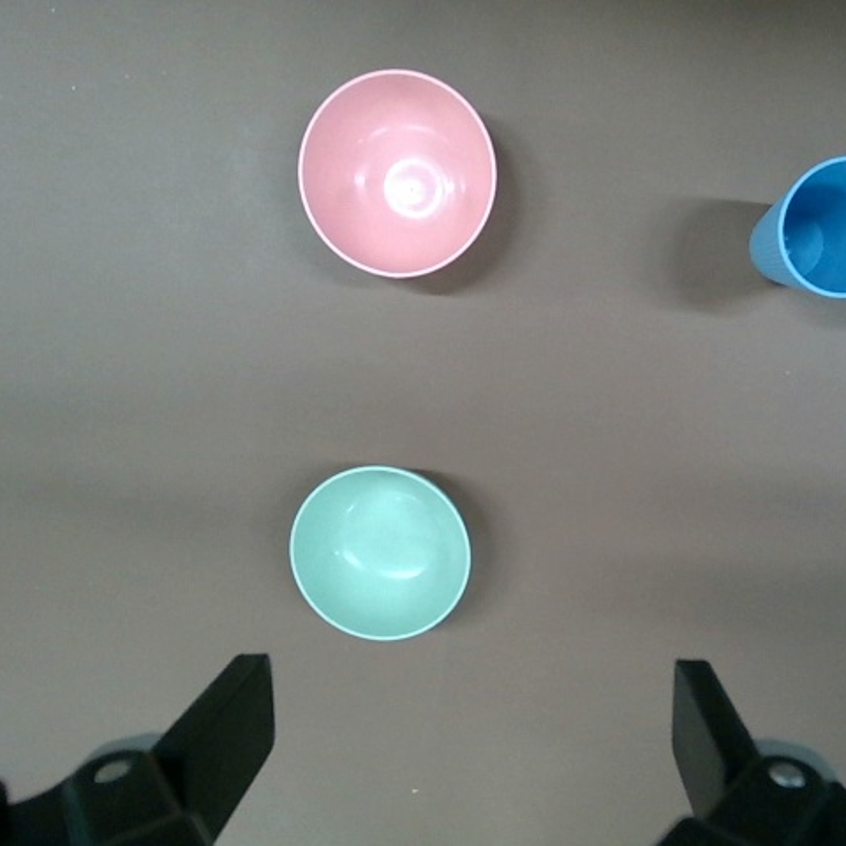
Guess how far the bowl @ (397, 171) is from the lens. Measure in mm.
About 509 millimetres.
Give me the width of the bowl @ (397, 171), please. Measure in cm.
About 13.6 centimetres.
